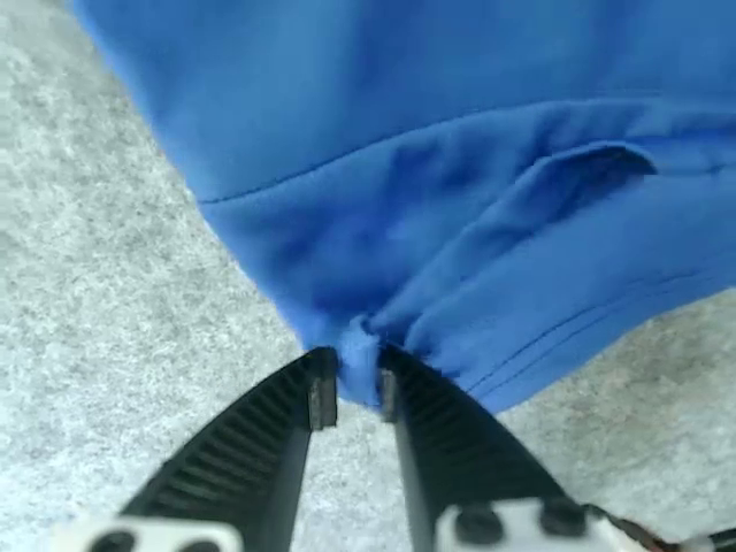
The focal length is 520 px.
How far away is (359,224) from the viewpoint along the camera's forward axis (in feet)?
0.452

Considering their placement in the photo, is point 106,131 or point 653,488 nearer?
point 106,131

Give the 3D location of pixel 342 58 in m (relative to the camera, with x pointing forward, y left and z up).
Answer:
(0.111, 0.005, 0.047)

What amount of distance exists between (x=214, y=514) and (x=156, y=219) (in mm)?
78

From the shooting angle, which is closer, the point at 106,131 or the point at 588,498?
the point at 106,131

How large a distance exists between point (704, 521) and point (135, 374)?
0.854 ft

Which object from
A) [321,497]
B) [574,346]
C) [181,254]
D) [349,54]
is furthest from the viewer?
[321,497]

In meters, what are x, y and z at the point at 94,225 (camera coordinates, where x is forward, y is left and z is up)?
(0.130, 0.068, 0.013)

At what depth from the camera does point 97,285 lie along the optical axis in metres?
0.140

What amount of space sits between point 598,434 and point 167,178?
175 millimetres

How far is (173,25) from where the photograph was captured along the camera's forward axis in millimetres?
108

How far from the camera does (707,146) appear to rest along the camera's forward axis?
0.132 meters

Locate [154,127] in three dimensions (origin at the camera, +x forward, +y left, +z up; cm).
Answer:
(11.5, 4.7, 3.3)

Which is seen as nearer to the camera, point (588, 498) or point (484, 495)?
point (484, 495)

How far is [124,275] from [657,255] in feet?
0.474

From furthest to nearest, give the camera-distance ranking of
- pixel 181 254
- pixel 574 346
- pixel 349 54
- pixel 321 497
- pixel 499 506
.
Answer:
pixel 321 497, pixel 574 346, pixel 181 254, pixel 349 54, pixel 499 506

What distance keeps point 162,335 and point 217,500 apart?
7.8cm

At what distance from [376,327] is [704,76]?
0.103 m

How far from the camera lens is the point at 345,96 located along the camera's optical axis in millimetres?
117

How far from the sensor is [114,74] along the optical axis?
112 millimetres

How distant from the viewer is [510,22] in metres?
0.119

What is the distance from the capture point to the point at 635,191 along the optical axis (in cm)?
13.7

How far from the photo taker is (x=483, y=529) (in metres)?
0.074
